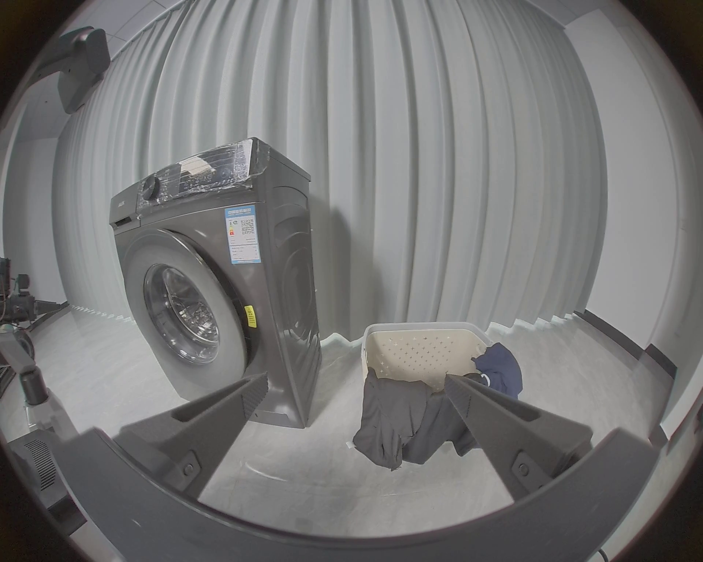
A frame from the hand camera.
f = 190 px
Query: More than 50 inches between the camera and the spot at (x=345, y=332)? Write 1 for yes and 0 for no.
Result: 0
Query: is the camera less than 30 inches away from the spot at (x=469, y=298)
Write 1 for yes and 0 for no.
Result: 0
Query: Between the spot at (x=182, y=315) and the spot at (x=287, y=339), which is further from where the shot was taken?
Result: Comparing the spot at (x=182, y=315) and the spot at (x=287, y=339), the more distant object is the spot at (x=182, y=315).
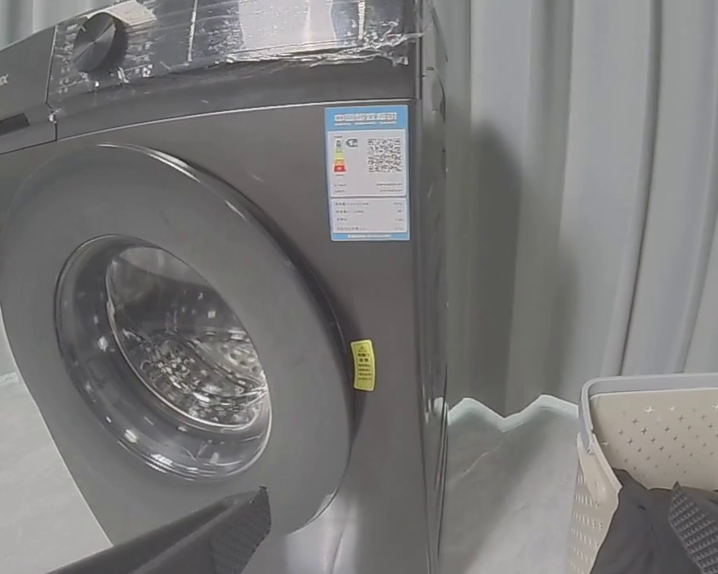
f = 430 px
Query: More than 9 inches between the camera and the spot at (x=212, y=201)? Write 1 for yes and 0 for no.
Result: 1
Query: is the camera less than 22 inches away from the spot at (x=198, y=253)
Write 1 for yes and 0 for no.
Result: 1
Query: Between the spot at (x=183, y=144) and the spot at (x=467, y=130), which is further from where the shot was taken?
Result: Comparing the spot at (x=183, y=144) and the spot at (x=467, y=130), the more distant object is the spot at (x=467, y=130).
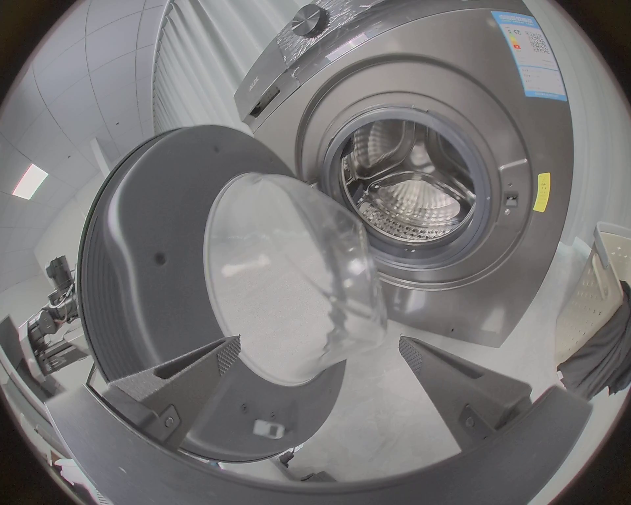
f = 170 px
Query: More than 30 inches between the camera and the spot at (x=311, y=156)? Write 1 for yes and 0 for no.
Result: 0
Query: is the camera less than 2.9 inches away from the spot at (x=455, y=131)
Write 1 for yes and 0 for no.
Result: 0
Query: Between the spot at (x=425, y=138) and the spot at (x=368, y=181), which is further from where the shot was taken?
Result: Comparing the spot at (x=425, y=138) and the spot at (x=368, y=181), the more distant object is the spot at (x=368, y=181).
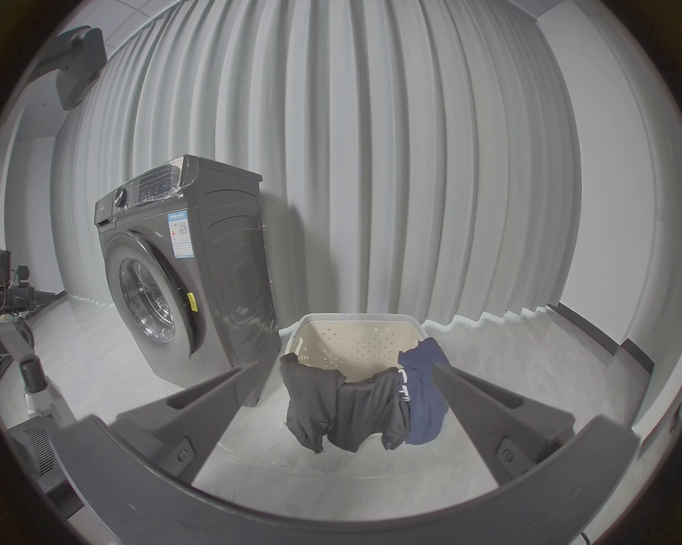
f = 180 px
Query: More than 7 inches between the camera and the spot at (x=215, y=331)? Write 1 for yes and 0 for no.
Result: 1
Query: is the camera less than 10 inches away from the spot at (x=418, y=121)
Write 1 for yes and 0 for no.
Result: 0
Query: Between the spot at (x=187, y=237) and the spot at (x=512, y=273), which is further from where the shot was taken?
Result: Comparing the spot at (x=187, y=237) and the spot at (x=512, y=273), the more distant object is the spot at (x=512, y=273).
